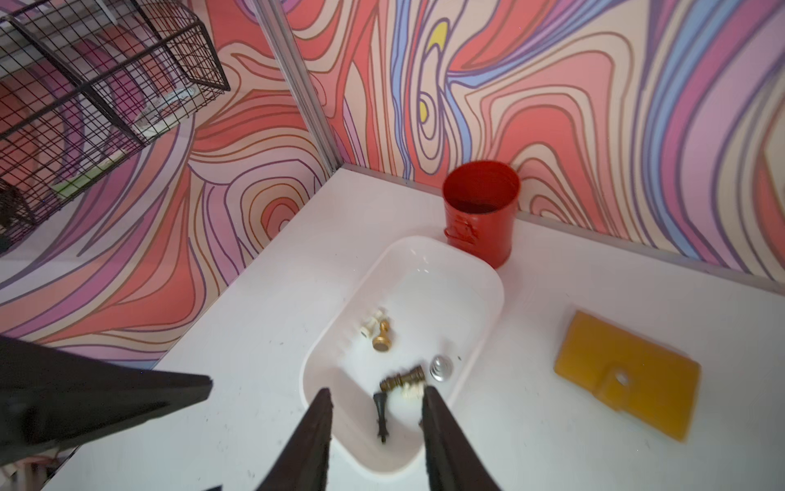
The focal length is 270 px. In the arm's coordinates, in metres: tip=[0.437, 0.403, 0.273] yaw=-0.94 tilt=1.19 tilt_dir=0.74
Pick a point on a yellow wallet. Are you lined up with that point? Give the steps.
Yellow wallet: at (624, 379)
Where the gripper would land if it went straight down: (441, 467)
Error right in the image ≈ 0.192 m
Error up in the image ≈ 0.063 m
Image right, in the arm's axes = (cos(yaw), sin(yaw)) = (cos(-0.94), sin(-0.94)) = (0.590, -0.808)
Image up, in the arm's axes = (-sin(yaw), cos(yaw)) = (0.808, 0.590)
Move = error right × image right + error up × image up = 0.192 × (0.590, -0.808) + 0.063 × (0.808, 0.590) = (0.164, -0.118) m
Goal = tip + move = (0.437, 0.403) + (0.164, -0.118) = (0.601, 0.285) m
Length of the move = √(0.164² + (-0.118)²) = 0.202 m
Lined up (within 0.02 m)? 0.202 ≥ 0.02, so no
